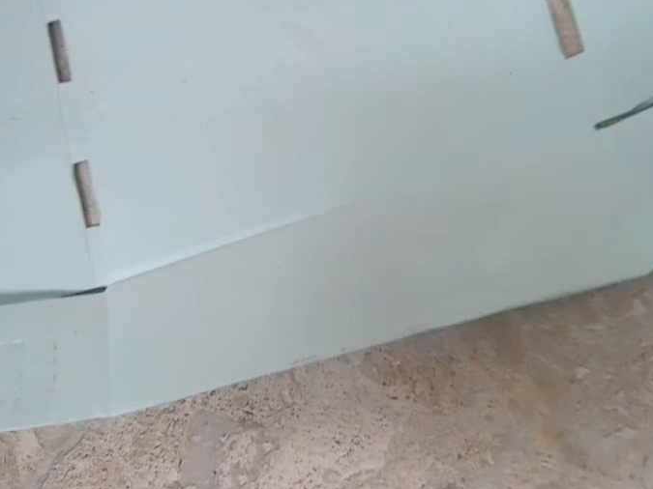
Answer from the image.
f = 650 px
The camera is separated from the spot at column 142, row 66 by 20 centimetres.
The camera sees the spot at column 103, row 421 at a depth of 20 centimetres.
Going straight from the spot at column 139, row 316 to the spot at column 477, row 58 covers 12 centimetres.
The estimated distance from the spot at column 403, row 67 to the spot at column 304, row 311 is 7 centimetres.
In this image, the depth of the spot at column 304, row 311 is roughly 18 centimetres.
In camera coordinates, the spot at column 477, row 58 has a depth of 18 centimetres.
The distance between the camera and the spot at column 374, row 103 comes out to 18 centimetres.
